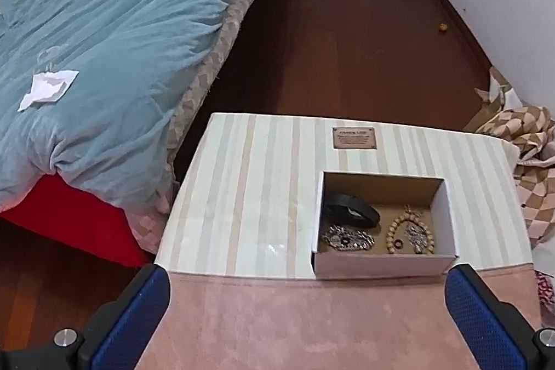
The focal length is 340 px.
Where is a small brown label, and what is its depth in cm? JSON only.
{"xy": [347, 138], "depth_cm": 58.5}
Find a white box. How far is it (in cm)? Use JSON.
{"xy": [380, 190], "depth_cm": 47.2}
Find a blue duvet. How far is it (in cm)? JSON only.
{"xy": [125, 2], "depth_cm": 72.0}
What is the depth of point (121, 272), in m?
0.876
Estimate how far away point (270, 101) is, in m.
1.325
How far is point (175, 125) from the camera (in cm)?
63.8
